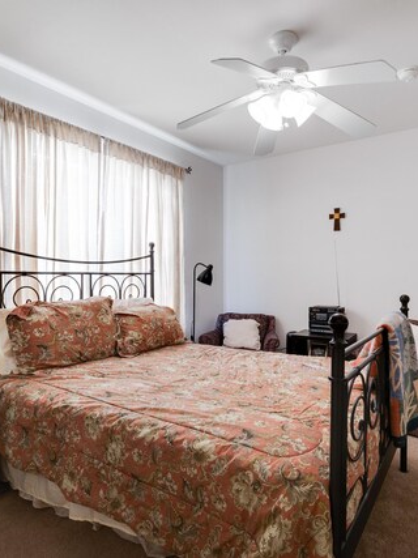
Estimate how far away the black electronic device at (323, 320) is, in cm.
400.4
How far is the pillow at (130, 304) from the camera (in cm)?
321.1
